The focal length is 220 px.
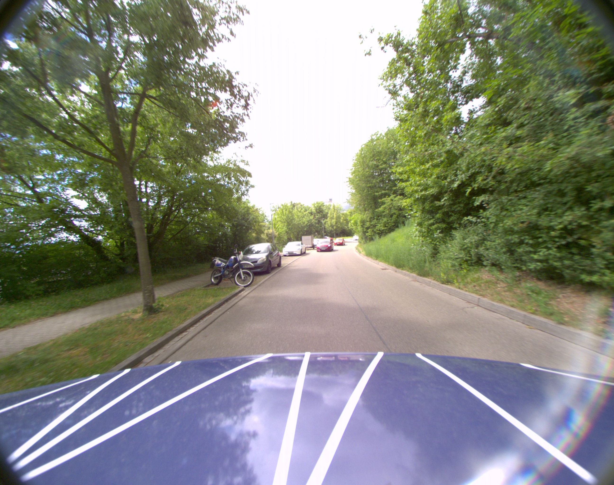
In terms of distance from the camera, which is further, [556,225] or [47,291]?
[47,291]

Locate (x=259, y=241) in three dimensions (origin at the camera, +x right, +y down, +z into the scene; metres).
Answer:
(-5.18, -0.33, 23.06)

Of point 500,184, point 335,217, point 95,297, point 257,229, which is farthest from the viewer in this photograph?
point 335,217

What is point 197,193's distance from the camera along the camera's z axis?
32.9ft

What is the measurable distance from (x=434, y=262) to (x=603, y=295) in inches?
199

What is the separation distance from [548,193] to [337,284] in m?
5.99

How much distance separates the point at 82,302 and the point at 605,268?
431 inches

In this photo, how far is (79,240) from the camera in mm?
9778

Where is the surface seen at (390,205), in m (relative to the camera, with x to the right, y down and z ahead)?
(8.20, -3.97, 21.54)

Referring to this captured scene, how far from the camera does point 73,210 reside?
27.3 feet

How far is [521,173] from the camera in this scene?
3530mm

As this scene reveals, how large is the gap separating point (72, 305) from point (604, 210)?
37.1ft

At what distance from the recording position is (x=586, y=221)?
3223 mm

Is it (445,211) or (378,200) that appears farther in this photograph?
(378,200)

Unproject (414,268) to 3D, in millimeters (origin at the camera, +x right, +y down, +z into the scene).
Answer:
(3776, 845, 7649)

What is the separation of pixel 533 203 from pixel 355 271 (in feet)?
25.6

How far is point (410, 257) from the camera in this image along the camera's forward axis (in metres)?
8.44

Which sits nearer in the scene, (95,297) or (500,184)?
(500,184)

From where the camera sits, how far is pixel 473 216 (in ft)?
21.7

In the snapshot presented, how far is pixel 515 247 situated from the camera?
13.7ft

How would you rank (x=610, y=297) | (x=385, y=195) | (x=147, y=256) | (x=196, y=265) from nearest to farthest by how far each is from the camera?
(x=610, y=297)
(x=147, y=256)
(x=196, y=265)
(x=385, y=195)

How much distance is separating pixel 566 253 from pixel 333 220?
49.9 m

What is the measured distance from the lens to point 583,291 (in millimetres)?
3242
